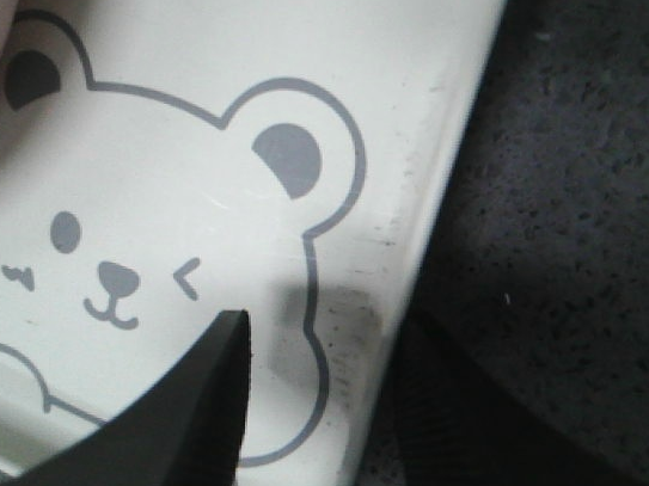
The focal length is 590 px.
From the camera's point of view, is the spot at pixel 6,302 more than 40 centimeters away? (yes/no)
no
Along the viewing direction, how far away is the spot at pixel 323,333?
around 13.0 centimeters
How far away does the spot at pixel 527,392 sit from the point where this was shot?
around 12.2 centimeters
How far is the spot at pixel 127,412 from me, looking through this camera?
around 8.0 centimeters
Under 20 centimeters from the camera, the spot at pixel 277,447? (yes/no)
yes
